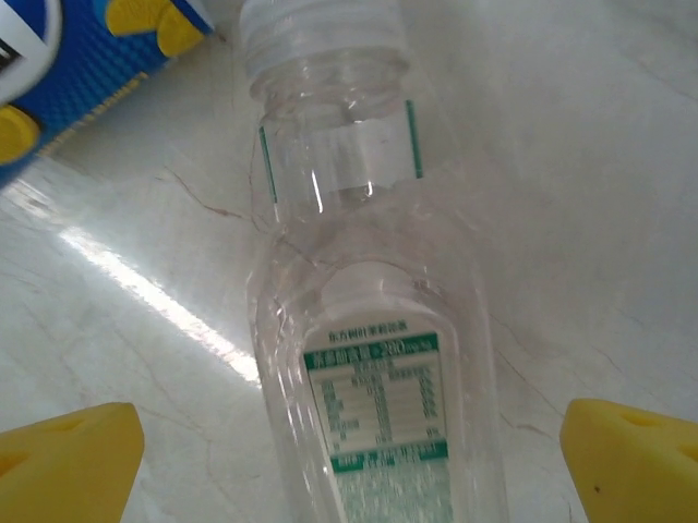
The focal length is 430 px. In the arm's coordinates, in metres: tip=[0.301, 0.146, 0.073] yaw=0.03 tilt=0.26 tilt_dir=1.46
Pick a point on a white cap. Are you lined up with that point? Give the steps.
White cap: pixel (281, 32)
Going straight down, the gripper lands at: (350, 420)
Offset right in the image ≈ -0.014 m
Offset up in the image ≈ 0.085 m
Image right, in the arm's axes = (cos(yaw), sin(yaw)) = (cos(0.03), sin(0.03)) = (1.000, 0.030)
Image up, in the arm's axes = (-sin(yaw), cos(yaw)) = (-0.030, 1.000)
Move = offset right * image right + offset up * image up = -0.014 * (1.000, 0.030) + 0.085 * (-0.030, 1.000) = (-0.017, 0.085) m
New position = tip + move = (0.301, 0.146) + (-0.017, 0.085) = (0.284, 0.231) m
Length of the move = sqrt((-0.017)^2 + 0.085^2) = 0.087 m
Lined up (within 0.02 m)? 0.087 >= 0.02, so no
